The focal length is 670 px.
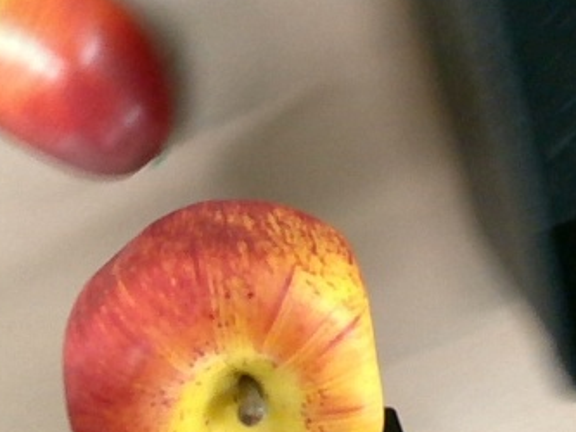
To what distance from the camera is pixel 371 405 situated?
13.1 cm

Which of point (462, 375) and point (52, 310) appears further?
point (462, 375)

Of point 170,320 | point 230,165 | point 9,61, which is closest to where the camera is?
point 170,320

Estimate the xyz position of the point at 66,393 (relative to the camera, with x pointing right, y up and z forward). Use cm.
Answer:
(-4.3, -3.4, 13.1)

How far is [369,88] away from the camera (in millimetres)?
287

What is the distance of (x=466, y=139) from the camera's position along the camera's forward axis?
281 mm

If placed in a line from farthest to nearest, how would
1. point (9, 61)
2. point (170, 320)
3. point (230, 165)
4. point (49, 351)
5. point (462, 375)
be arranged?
point (462, 375), point (49, 351), point (230, 165), point (9, 61), point (170, 320)

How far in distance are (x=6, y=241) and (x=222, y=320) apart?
206 mm

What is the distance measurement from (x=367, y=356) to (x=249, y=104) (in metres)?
0.174

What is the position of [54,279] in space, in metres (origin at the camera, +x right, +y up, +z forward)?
(-0.107, -0.029, 0.306)

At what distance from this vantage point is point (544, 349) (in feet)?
1.171

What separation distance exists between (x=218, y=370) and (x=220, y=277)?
0.057 feet

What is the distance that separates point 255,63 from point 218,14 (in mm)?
25

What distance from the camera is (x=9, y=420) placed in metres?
0.335

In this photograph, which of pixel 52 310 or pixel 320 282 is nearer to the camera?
pixel 320 282

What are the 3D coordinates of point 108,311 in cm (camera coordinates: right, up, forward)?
(-3.3, -1.8, 12.4)

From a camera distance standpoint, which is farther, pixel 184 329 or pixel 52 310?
pixel 52 310

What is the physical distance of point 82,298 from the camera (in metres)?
0.131

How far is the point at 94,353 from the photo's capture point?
0.125m

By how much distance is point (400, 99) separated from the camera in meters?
0.291

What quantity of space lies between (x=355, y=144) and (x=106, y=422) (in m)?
0.195

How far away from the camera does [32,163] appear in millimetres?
283
